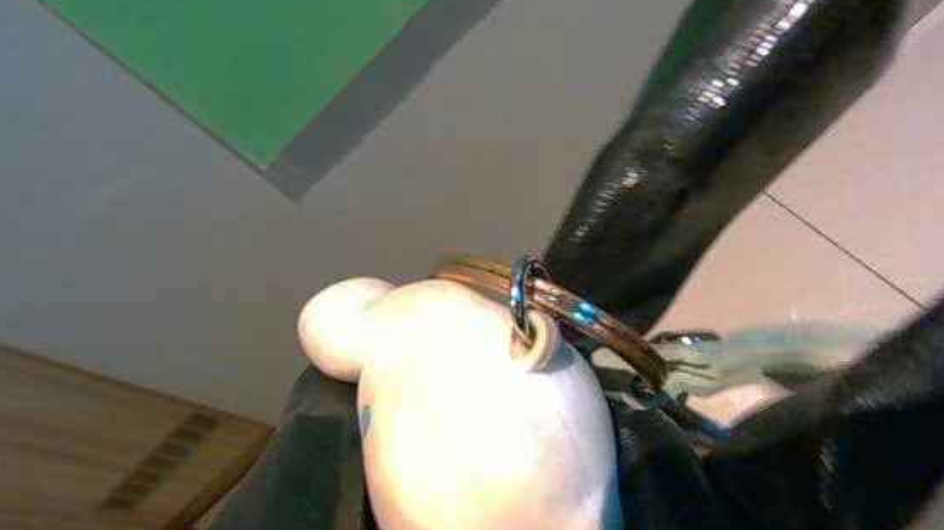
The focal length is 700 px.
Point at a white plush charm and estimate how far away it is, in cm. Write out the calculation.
Pixel: (488, 432)
Opposite edges: (368, 486), (601, 389)
Span in the image = sqrt((601 - 368)^2 + (486 - 389)^2) = 252 px
Actual span ≈ 2.4 cm
Depth = focal length * actual span / span in the image = 700 * 2.4 / 252 = 6.7 cm
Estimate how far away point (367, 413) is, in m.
0.069
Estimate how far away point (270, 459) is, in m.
0.069
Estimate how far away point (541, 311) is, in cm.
7.0
